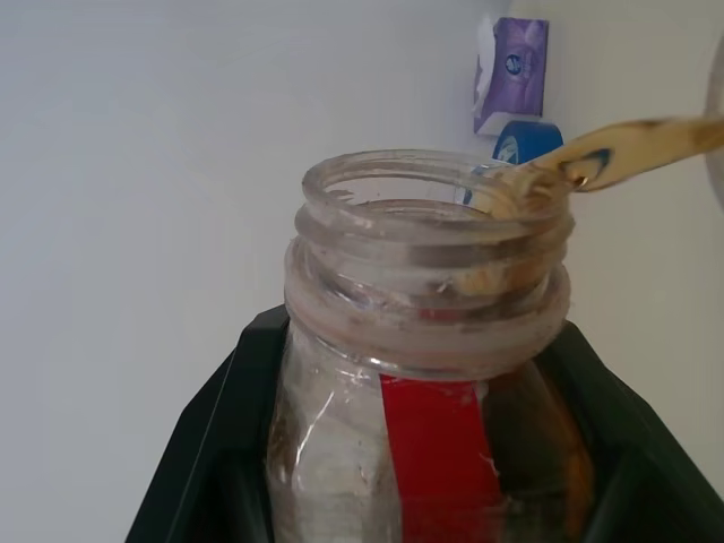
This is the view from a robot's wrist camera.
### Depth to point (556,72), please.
528 millimeters

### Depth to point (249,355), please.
71 millimeters

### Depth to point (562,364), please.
68 millimeters

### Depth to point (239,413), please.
63 millimeters

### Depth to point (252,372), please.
68 millimeters

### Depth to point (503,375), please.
66 millimeters

